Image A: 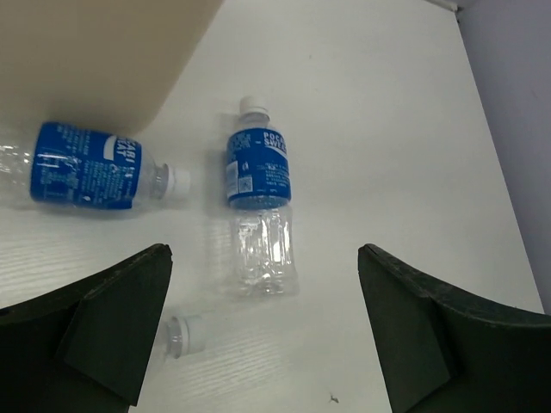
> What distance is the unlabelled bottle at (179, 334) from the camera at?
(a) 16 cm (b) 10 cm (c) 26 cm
c
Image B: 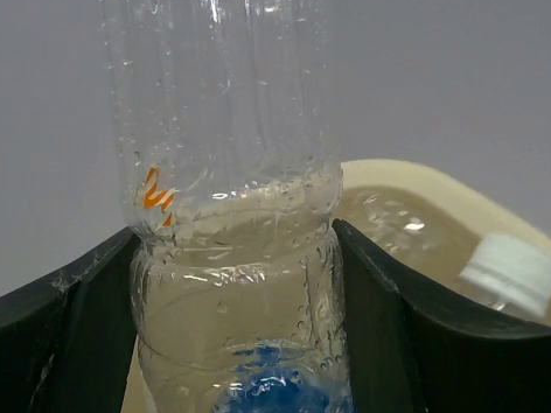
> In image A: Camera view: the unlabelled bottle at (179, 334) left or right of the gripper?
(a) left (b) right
a
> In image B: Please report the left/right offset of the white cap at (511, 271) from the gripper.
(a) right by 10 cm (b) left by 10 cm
a
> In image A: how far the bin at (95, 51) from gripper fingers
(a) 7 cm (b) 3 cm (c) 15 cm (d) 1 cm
c
